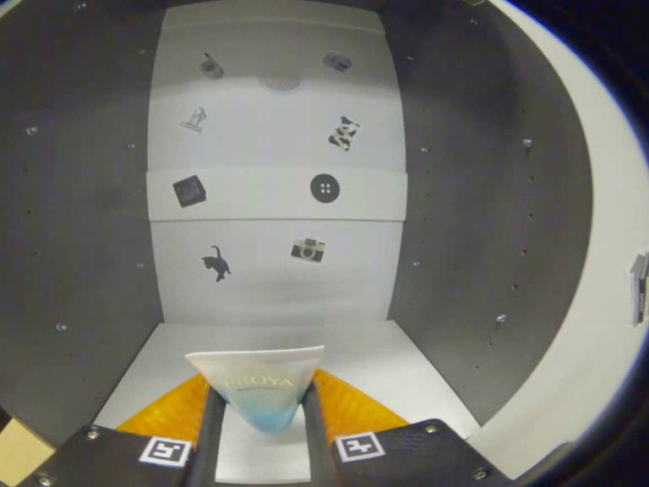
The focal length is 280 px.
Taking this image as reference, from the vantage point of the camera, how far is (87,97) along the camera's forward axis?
0.449ft

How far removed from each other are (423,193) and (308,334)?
0.801 feet

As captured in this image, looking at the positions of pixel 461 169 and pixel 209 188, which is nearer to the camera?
pixel 461 169

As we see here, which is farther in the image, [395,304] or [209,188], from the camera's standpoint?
[395,304]

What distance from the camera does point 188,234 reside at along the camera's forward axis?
314mm

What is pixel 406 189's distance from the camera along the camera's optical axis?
14.29 inches

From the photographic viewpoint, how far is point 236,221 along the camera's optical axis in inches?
12.79

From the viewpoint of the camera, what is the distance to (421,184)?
0.33 metres

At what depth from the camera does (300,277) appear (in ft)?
1.17

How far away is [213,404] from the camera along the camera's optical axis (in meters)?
0.09

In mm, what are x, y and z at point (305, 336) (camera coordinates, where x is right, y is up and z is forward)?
(-20, -132, 325)

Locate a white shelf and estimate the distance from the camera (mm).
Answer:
(273,193), 329 mm

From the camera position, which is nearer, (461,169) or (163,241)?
(461,169)

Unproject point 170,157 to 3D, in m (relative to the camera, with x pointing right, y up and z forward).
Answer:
(-0.185, 0.128, 0.291)

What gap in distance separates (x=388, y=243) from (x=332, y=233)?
0.08 m

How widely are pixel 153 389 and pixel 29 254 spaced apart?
0.18m

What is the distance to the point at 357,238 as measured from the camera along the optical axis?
0.36 m

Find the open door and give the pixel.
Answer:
(604, 284)

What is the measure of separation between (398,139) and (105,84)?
1.171 feet
